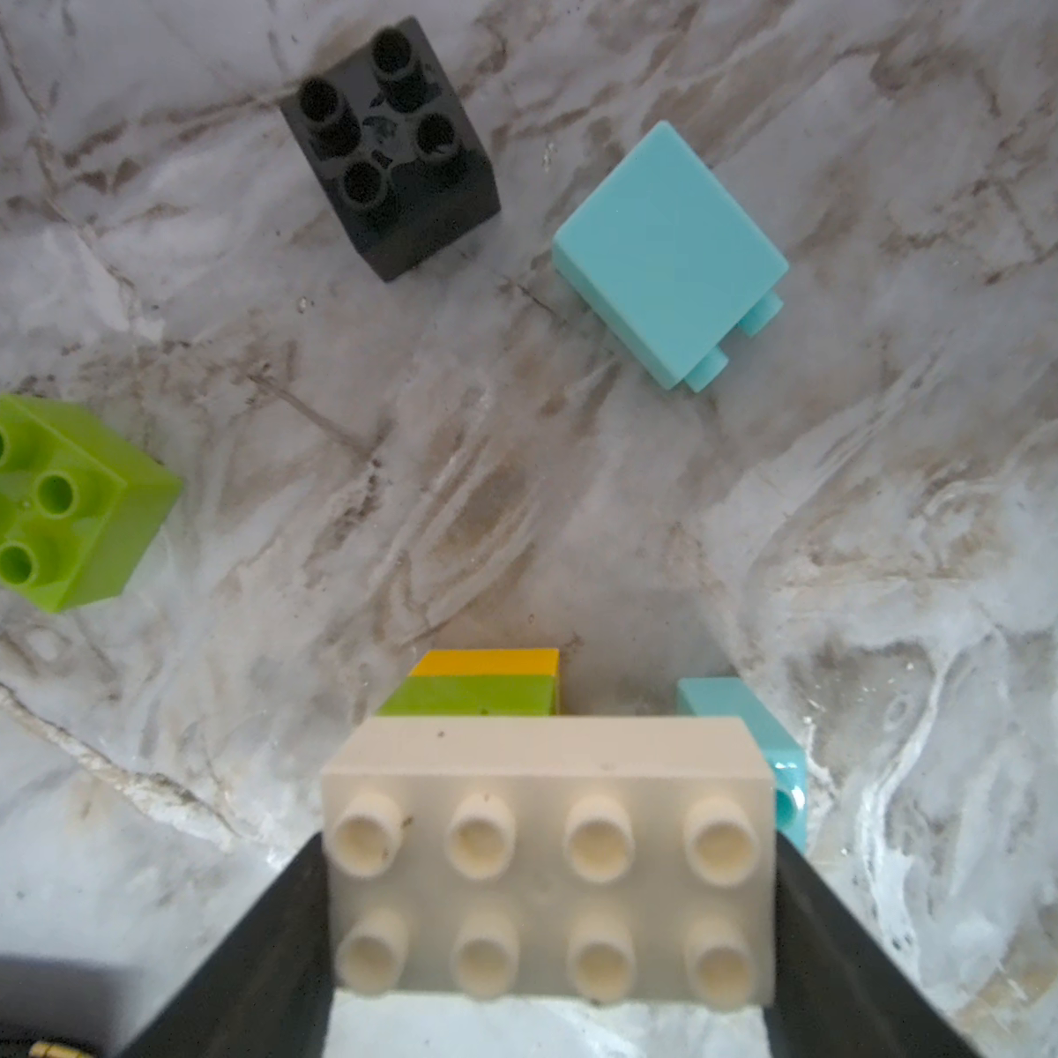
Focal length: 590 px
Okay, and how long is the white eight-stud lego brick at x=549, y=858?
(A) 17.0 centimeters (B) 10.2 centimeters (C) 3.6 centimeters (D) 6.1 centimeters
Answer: D
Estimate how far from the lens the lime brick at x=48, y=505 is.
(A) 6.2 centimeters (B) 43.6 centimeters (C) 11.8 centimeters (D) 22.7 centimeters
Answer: C
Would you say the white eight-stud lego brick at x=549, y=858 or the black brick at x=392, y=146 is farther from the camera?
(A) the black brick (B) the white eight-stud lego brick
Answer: A
